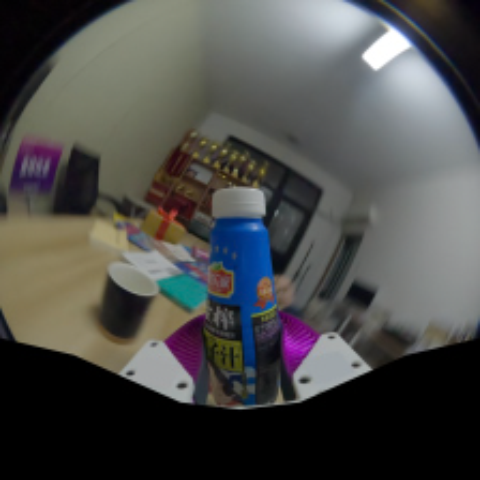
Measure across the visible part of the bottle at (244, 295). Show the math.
Actual span ~ 3.6 cm
Edge pixels: (208, 295), (275, 295)
Apparent span = 275 - 208 = 67 px
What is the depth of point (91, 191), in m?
1.192
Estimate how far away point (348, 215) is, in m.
3.548
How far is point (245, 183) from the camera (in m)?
3.350
